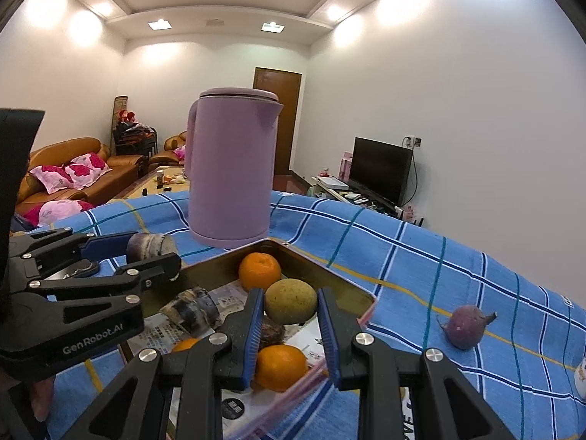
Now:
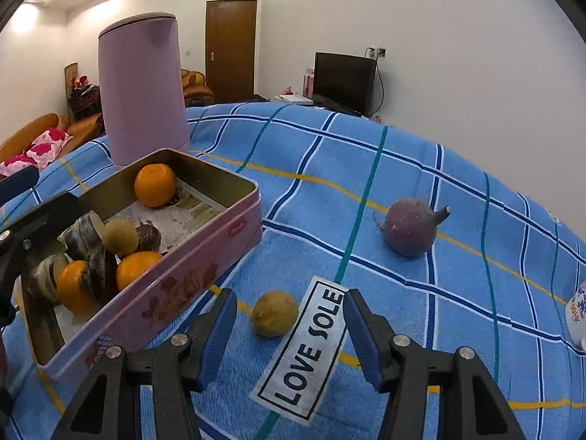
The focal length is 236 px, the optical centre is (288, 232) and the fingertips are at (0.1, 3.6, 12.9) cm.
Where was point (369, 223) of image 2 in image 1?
[435, 323]
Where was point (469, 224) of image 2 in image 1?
[503, 319]
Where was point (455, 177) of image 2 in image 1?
[495, 282]
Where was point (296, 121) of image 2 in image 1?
[374, 228]
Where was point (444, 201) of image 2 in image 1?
[486, 302]
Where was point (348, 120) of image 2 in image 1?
[414, 231]
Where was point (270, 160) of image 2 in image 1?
[354, 263]
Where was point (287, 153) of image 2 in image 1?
[369, 259]
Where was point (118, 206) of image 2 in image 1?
[215, 283]
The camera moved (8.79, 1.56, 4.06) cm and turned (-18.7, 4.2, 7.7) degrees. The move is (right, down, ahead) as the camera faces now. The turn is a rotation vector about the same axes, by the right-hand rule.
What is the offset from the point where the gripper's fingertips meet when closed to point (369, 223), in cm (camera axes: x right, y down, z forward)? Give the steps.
Match in image 1: (435, 323)
Lens distortion: too large to triangulate
Estimated depth ≈ 21.6 cm
Right of the camera ≈ 7.8 cm
Down from the camera ≈ -0.9 cm
From the fingertips = (right, down, depth) − fingertips = (7.8, -0.9, 21.6) − (0.1, 3.6, 12.9) = (7.7, -4.5, 8.7) cm
Between the fingers? no
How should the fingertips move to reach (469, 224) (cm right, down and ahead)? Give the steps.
Match in image 1: (503, 319)
Lens distortion: too large to triangulate
Estimated depth ≈ 21.2 cm
Right of the camera ≈ 20.8 cm
Down from the camera ≈ -1.0 cm
From the fingertips = (right, down, depth) − fingertips = (20.8, -1.0, 21.2) − (0.1, 3.6, 12.9) = (20.7, -4.6, 8.3) cm
Between the fingers? no
